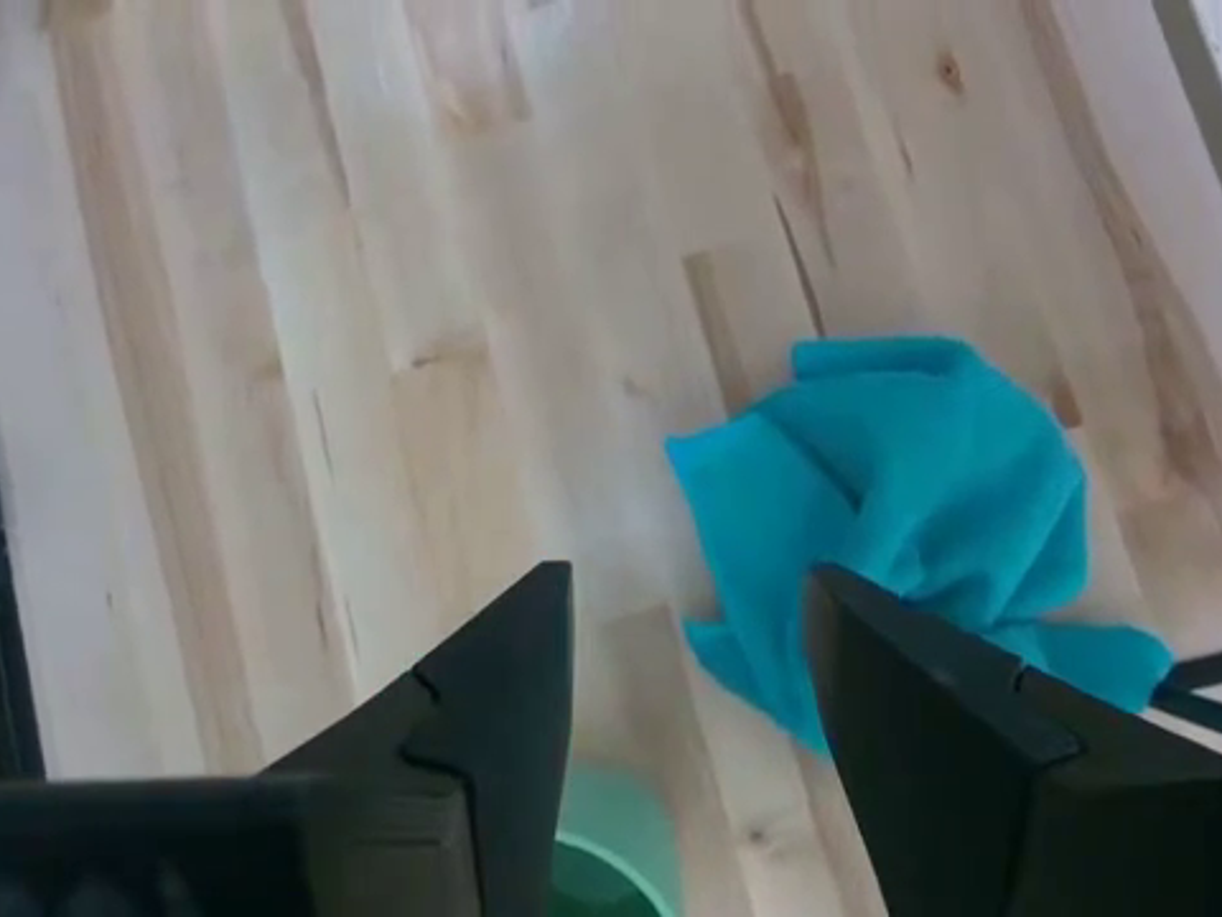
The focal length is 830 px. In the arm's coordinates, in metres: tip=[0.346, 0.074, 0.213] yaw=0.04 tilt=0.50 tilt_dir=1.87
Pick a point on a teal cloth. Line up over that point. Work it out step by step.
Teal cloth: at (897, 472)
Spot straight below the gripper: (735, 571)
Error right in the picture: about 0.052 m
Error up in the picture: about 0.032 m
Picture right, in the arm's axes = (cos(yaw), sin(yaw)) = (cos(0.04), sin(0.04)) = (0.999, 0.040)
Picture up, in the arm's axes = (-sin(yaw), cos(yaw)) = (-0.040, 0.999)
Move = error right * picture right + error up * picture up = 0.052 * (0.999, 0.040) + 0.032 * (-0.040, 0.999) = (0.051, 0.034) m
Target = tip + move = (0.346, 0.074) + (0.051, 0.034) = (0.397, 0.108) m
Distance to move = sqrt(0.051^2 + 0.034^2) = 0.061 m
Lined up already (within 0.02 m)? 0.061 >= 0.02, so no
